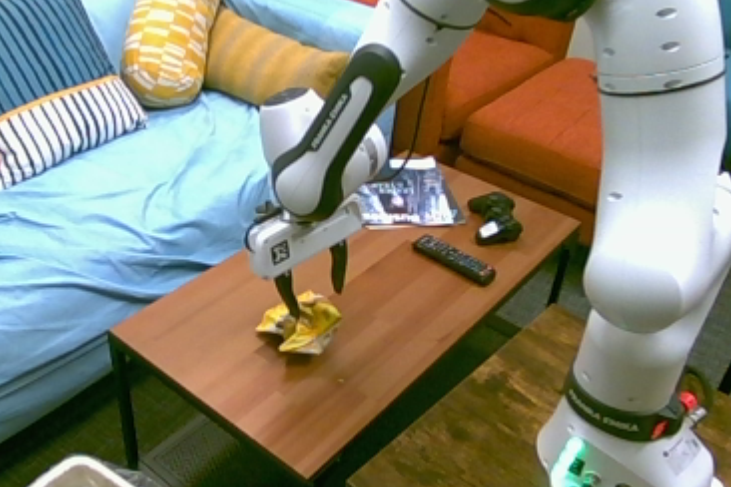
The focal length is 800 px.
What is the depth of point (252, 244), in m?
1.130
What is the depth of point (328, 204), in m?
0.977
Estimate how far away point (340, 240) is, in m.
1.223
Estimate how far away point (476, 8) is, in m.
0.831
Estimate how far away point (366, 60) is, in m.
0.872
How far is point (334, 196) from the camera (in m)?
0.972
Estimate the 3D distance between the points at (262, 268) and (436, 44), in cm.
42.0
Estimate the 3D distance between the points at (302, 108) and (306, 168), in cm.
12.7
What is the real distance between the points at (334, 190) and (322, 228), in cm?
22.0
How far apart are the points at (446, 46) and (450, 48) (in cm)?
0.9
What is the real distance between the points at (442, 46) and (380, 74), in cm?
7.3
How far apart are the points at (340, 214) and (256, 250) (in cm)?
15.2
